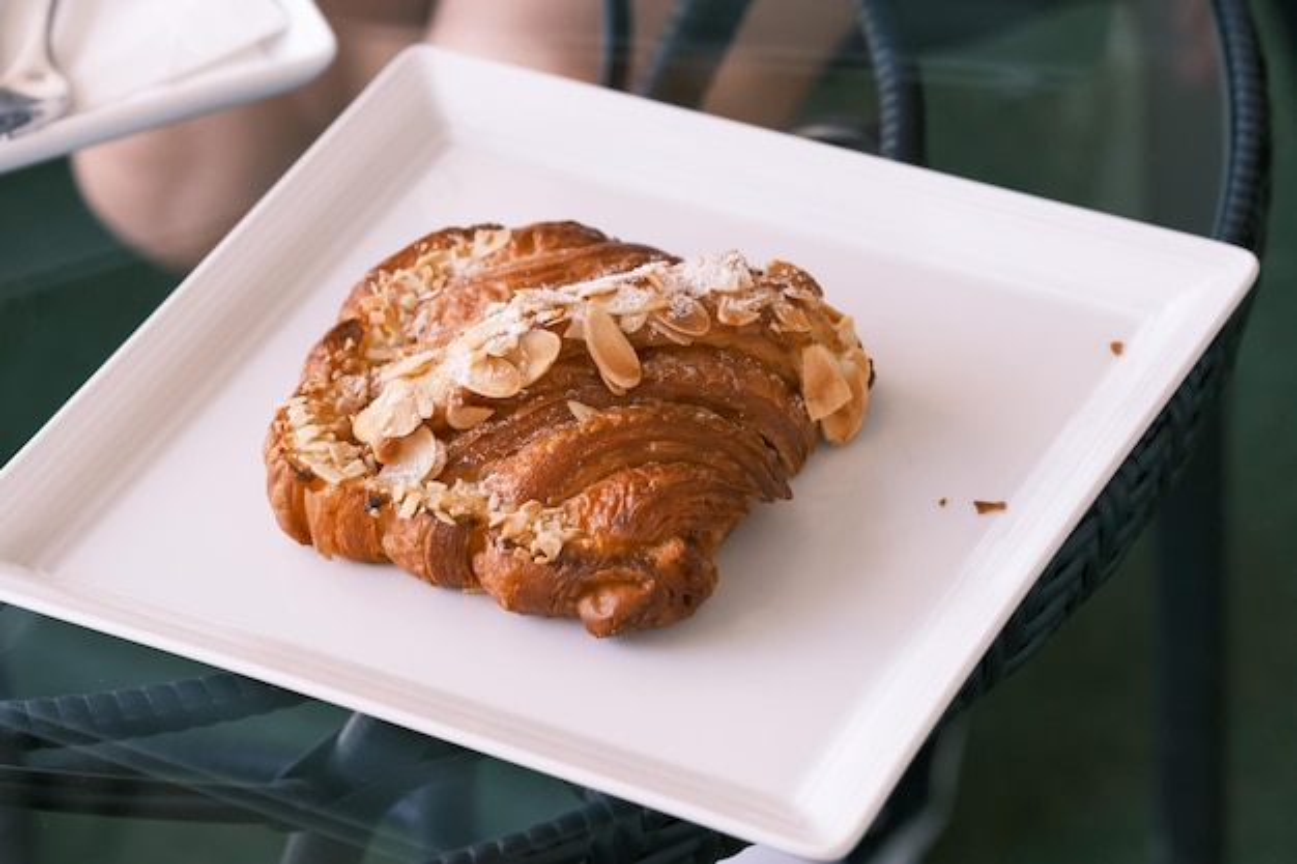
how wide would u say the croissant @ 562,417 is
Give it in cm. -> About 9.2 cm, judging by the image.
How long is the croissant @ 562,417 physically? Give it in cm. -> I'd guess 13.5 cm.
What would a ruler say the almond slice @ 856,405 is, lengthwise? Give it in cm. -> around 2.2 cm
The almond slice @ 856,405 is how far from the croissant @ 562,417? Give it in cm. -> About 7.2 cm, straight-line.
